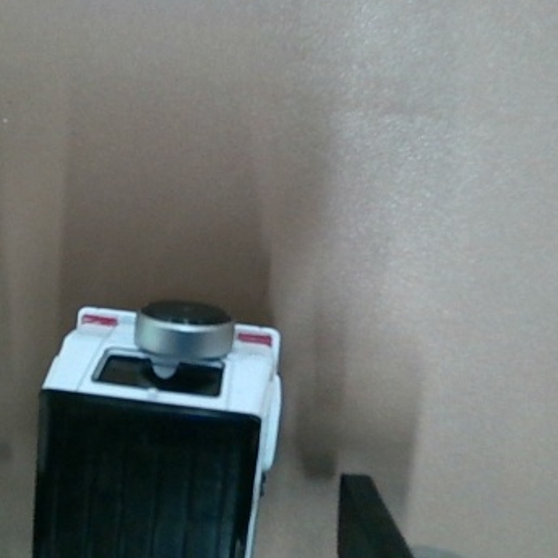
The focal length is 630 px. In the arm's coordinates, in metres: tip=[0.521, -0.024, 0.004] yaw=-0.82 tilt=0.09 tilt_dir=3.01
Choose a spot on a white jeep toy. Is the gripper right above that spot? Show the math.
White jeep toy: pixel (153, 484)
Where the gripper would land: (170, 493)
Error right in the picture ≈ 0.002 m
Error up in the picture ≈ 0.026 m
Picture right, in the arm's axes = (cos(yaw), sin(yaw)) = (cos(-0.82), sin(-0.82)) = (0.682, -0.731)
Picture up, in the arm's axes = (-sin(yaw), cos(yaw)) = (0.731, 0.682)
Move = error right * picture right + error up * picture up = 0.002 * (0.682, -0.731) + 0.026 * (0.731, 0.682) = (0.020, 0.016) m
Goal = tip + move = (0.521, -0.024) + (0.020, 0.016) = (0.541, -0.008) m
Distance to move = sqrt(0.020^2 + 0.016^2) = 0.026 m
Lined up (within 0.02 m)? 0.026 >= 0.02, so no
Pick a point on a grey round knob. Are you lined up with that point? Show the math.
Grey round knob: pixel (184, 330)
Where the gripper would land: (170, 493)
Error right in the picture ≈ 0.008 m
Error up in the picture ≈ 0.053 m
Picture right, in the arm's axes = (cos(yaw), sin(yaw)) = (cos(-0.82), sin(-0.82)) = (0.682, -0.731)
Picture up, in the arm's axes = (-sin(yaw), cos(yaw)) = (0.731, 0.682)
Move = error right * picture right + error up * picture up = 0.008 * (0.682, -0.731) + 0.053 * (0.731, 0.682) = (0.044, 0.030) m
Goal = tip + move = (0.521, -0.024) + (0.044, 0.030) = (0.565, 0.006) m
Distance to move = sqrt(0.044^2 + 0.030^2) = 0.053 m
Lined up (within 0.02 m)? 0.053 >= 0.02, so no
